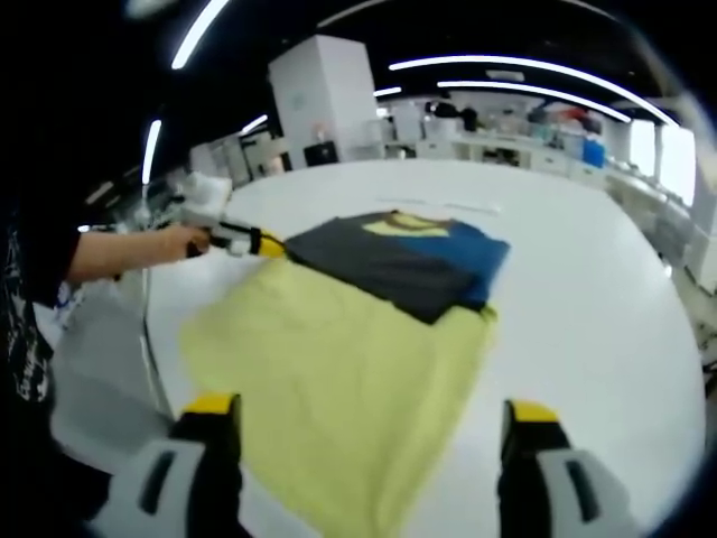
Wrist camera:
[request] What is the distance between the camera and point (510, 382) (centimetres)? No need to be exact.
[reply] 15 cm.
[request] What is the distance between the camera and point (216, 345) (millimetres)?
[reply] 245 mm.
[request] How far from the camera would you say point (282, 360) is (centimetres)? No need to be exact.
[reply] 22 cm.
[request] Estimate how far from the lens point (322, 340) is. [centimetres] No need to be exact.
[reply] 23 cm.
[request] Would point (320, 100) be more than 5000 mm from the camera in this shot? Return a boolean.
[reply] False
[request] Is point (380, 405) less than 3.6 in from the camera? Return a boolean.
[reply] False
